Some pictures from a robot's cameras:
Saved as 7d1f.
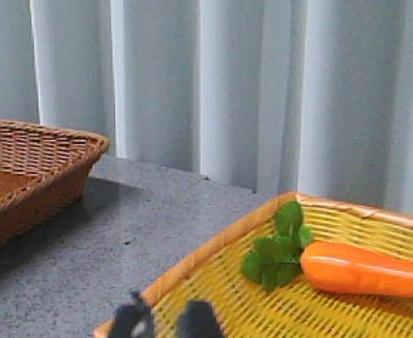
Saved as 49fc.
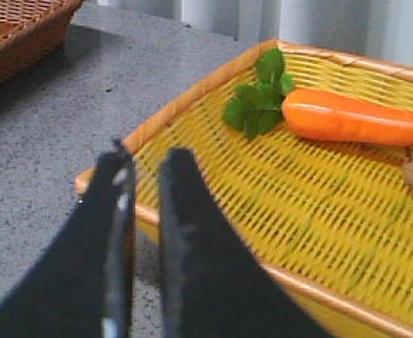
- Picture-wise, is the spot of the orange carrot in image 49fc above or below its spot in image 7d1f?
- Above
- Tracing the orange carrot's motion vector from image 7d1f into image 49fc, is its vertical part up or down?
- Up
